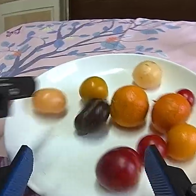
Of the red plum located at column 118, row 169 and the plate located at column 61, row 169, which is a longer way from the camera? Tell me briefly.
the plate
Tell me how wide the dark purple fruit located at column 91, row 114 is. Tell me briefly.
3.4 cm wide.
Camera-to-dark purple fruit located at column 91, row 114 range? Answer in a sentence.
It's roughly 22.0 cm from the lens.
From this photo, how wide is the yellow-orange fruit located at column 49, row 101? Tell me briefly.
About 4.2 cm across.
